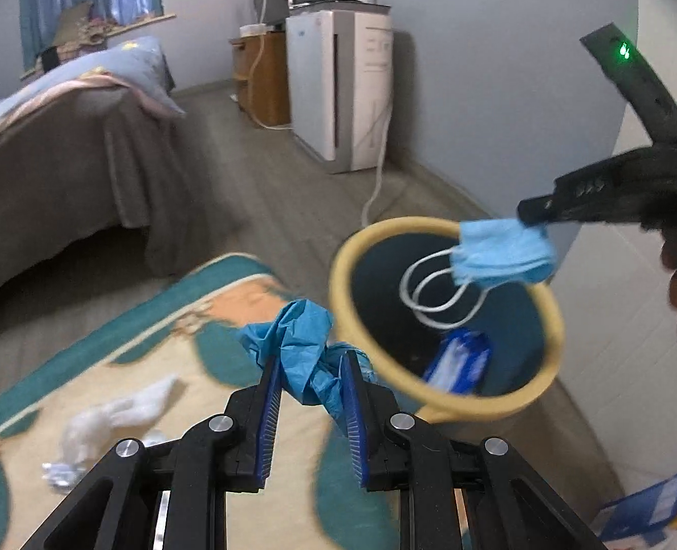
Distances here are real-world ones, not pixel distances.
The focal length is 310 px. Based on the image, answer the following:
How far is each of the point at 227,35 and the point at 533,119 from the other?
2.888m

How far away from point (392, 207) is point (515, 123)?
43.5cm

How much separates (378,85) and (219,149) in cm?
74.5

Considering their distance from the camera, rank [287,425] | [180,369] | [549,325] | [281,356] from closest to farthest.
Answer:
[281,356]
[287,425]
[180,369]
[549,325]

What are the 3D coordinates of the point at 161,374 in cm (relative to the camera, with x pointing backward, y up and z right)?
(-25.4, -9.4, -16.8)

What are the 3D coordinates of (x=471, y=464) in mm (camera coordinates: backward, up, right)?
(-65, -48, 36)

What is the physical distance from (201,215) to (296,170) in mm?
381

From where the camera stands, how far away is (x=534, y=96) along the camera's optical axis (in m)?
0.518

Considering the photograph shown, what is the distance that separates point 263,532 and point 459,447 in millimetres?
191

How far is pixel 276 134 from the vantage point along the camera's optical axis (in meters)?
1.345

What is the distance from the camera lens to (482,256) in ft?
0.694

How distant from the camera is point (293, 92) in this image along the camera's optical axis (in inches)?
42.23

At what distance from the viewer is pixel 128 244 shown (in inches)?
29.63

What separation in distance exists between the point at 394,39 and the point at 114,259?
3.688ft

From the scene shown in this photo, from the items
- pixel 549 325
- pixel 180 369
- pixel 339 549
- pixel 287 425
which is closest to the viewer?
pixel 339 549

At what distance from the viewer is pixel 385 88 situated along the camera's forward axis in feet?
2.907

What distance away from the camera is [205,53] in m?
2.202

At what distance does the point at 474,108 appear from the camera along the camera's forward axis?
70.0 cm

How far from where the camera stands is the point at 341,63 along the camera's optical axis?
2.548ft

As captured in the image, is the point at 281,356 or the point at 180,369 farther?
the point at 180,369

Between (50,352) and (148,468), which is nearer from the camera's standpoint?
(148,468)

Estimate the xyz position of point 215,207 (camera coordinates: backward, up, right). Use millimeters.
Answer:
(-879, 206, -370)
